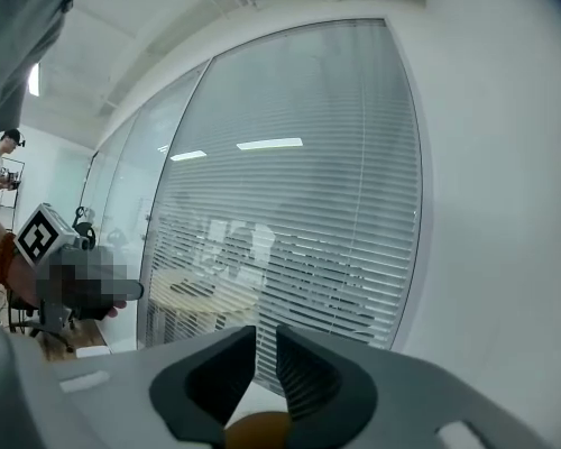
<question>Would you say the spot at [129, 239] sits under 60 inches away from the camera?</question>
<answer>Yes</answer>
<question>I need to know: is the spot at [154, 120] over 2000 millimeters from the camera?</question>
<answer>No</answer>
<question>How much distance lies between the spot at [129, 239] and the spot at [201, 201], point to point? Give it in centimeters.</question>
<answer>Approximately 63.5 centimeters</answer>
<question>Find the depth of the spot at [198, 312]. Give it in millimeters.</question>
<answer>Approximately 577 millimeters</answer>
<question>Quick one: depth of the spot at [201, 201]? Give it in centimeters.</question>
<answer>Approximately 66.6 centimeters</answer>
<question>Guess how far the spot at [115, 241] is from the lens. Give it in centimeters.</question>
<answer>Approximately 90.7 centimeters</answer>
